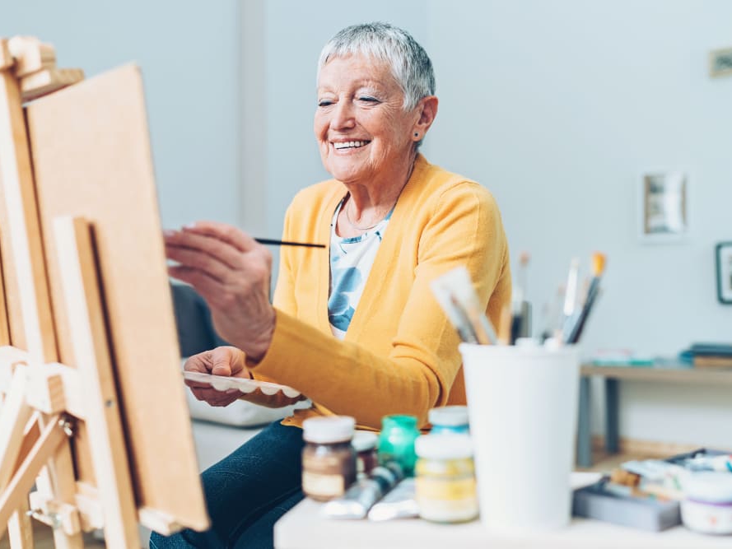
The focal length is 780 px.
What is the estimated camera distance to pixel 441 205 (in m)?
1.20

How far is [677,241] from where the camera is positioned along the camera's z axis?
151 inches

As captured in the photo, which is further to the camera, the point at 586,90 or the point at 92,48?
the point at 586,90

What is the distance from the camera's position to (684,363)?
11.7ft

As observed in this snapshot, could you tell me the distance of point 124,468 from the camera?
2.54ft

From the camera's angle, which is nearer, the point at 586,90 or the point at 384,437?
the point at 384,437

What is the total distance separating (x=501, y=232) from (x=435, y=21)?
145 inches

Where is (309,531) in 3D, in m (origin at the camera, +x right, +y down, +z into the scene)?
(-0.05, 0.22, 0.66)

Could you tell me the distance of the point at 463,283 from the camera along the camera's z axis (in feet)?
2.16

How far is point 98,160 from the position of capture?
0.73 meters

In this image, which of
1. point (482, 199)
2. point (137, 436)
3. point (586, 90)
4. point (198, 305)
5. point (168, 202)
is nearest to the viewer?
point (137, 436)

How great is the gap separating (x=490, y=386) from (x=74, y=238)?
418 millimetres

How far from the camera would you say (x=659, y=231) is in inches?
153

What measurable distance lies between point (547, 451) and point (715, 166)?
356 cm

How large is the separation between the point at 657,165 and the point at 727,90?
1.53 ft

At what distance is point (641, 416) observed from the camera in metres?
3.93

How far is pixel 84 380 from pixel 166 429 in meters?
0.12

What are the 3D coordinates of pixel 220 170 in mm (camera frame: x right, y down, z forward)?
(-688, -490, 3668)

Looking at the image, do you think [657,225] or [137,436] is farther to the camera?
[657,225]

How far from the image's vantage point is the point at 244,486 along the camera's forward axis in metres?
1.11

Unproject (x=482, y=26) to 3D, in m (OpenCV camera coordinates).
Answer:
(0.66, -1.41, 4.44)

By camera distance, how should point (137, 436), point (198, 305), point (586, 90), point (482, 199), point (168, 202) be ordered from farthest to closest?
point (586, 90) > point (168, 202) > point (198, 305) > point (482, 199) > point (137, 436)

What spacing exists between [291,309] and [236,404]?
4.04 feet
